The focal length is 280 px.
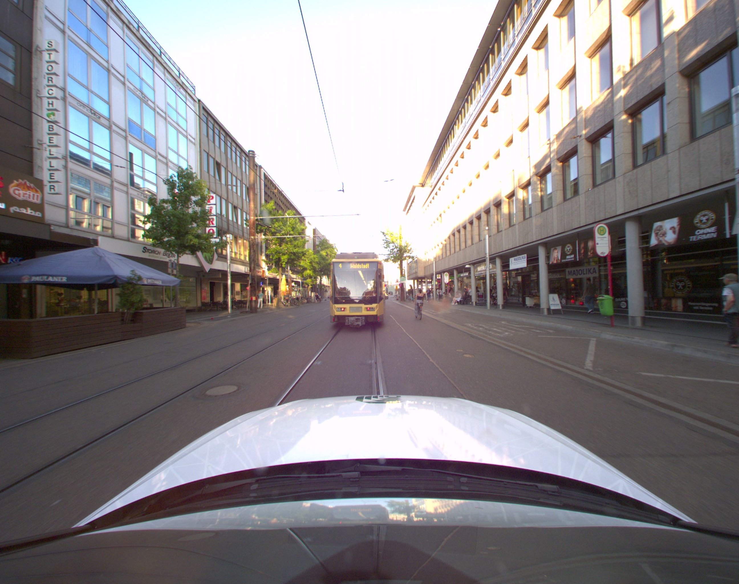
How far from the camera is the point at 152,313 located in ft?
35.5

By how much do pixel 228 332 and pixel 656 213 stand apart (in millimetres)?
16466

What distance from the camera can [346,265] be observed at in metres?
11.5

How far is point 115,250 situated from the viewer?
481 inches

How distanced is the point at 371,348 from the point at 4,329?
9.28m

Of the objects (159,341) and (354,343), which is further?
(159,341)

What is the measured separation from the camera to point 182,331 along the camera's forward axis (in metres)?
12.1

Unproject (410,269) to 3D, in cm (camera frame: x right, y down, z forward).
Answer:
(737, -419, 5616)

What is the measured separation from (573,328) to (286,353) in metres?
9.58

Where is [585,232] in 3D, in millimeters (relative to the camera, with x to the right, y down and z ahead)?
(9535, -2566, 12525)

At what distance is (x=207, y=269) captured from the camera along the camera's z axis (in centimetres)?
1883

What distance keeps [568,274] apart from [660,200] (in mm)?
9649

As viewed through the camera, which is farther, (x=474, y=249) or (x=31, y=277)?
(x=474, y=249)

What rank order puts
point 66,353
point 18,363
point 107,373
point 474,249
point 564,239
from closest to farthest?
point 107,373 < point 18,363 < point 66,353 < point 564,239 < point 474,249

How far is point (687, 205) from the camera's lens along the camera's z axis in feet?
28.4

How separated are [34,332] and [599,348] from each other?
1444 cm

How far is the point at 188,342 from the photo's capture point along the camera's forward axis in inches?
366

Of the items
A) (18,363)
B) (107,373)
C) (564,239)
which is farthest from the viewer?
(564,239)

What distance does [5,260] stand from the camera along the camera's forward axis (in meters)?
10.4

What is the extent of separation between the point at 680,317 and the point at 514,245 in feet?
26.2

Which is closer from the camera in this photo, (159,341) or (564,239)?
(159,341)

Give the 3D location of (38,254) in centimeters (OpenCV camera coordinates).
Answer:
(-1415, -150, 1165)

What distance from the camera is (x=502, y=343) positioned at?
8415mm
